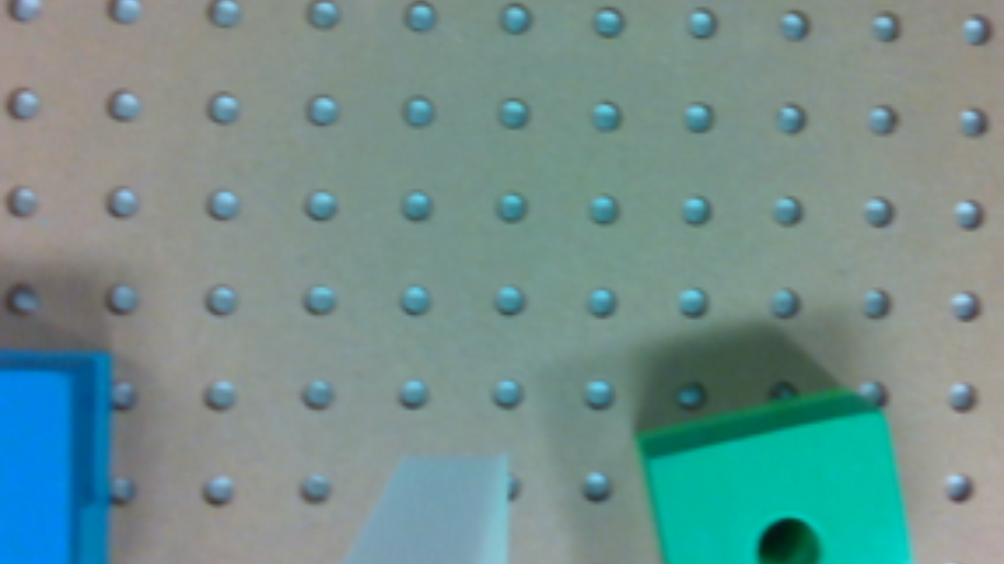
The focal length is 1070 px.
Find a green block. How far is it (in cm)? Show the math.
Position in the image: (778, 513)
Endpoints: (667, 553), (900, 506)
Span in the image = sqrt((900 - 667)**2 + (553 - 506)**2) = 238 px
Real span ~ 5.9 cm
Distance from the camera = focal length * real span / span in the image = 1070 * 5.9 / 238 = 26.5 cm
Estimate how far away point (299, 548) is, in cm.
28.8
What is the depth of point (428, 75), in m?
0.286
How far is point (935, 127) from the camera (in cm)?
29.6
